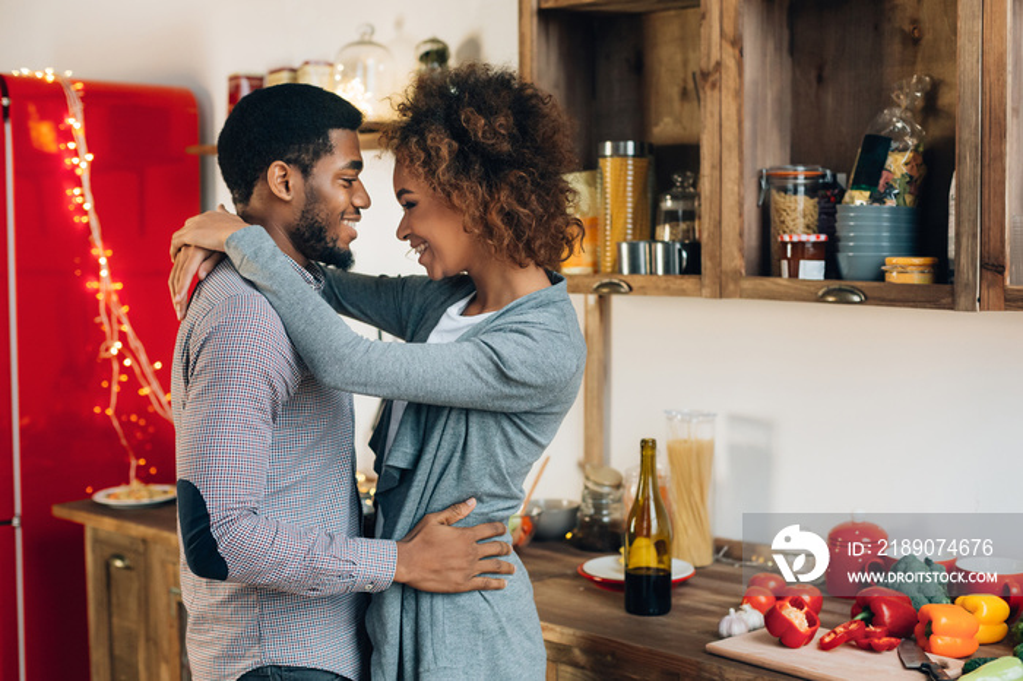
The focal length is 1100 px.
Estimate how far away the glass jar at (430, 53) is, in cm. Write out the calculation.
Edge pixels: (415, 53), (450, 53)
Actual size ~ 8.7 cm
Apparent size = 450 - 415 = 35 px
Distance = focal length * actual size / apparent size = 1100 * 8.7 / 35 = 273.4 cm
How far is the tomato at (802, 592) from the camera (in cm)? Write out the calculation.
Edge pixels: (781, 591), (822, 606)
Actual size ~ 7.6 cm
Apparent size = sqrt((822 - 781)**2 + (606 - 591)**2) = 44 px
Distance = focal length * actual size / apparent size = 1100 * 7.6 / 44 = 190.0 cm
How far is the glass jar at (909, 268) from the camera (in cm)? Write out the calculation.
Edge pixels: (882, 270), (935, 270)
Actual size ~ 8.6 cm
Apparent size = 935 - 882 = 53 px
Distance = focal length * actual size / apparent size = 1100 * 8.6 / 53 = 178.5 cm
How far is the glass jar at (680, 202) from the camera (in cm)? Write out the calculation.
Edge pixels: (678, 172), (677, 241)
Actual size ~ 14.1 cm
Apparent size = sqrt((678 - 677)**2 + (241 - 172)**2) = 69 px
Distance = focal length * actual size / apparent size = 1100 * 14.1 / 69 = 224.8 cm
